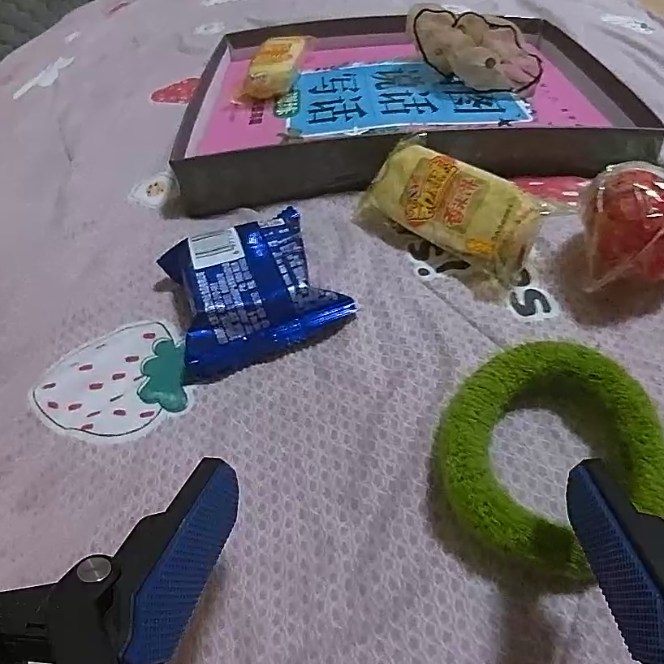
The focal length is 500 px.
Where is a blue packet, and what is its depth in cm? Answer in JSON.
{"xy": [254, 303], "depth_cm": 18.3}
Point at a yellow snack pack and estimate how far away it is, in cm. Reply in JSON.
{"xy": [462, 208], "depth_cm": 21.6}
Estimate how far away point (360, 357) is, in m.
0.19
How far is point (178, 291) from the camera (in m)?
0.21
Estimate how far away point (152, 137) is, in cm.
31.6
